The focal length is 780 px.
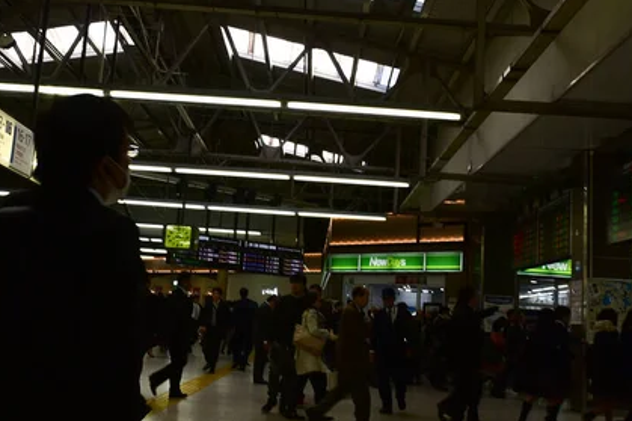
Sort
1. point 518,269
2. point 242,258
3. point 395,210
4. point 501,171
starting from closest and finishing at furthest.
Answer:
point 501,171
point 518,269
point 395,210
point 242,258

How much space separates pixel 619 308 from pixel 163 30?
808 cm

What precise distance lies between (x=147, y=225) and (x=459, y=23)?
17.1 meters

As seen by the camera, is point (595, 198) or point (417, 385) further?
point (417, 385)

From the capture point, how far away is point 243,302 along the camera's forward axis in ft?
51.0

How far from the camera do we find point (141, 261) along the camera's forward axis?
1.38m

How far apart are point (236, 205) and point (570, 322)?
9.76m

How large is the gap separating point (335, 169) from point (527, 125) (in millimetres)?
7982

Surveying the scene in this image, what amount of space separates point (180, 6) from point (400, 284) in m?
12.9

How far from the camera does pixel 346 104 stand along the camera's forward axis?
9294 mm

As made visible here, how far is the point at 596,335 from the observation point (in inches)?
361

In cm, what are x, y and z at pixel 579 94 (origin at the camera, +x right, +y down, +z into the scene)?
(264, -116, 779)

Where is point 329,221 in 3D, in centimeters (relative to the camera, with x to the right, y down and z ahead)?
(44, 34, 2547)

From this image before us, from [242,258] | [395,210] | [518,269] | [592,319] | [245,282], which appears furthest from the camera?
[245,282]

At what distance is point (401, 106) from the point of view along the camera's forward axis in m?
9.14

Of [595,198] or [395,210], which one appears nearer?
[595,198]

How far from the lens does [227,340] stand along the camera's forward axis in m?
22.3

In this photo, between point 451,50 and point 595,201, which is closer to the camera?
point 595,201

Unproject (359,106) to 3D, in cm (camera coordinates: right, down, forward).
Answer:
(52, -125, 929)

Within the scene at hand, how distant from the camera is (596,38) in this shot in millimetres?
6847

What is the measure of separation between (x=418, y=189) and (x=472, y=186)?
1.23 meters

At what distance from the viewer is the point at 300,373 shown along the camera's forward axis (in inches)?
350

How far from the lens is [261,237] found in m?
30.5
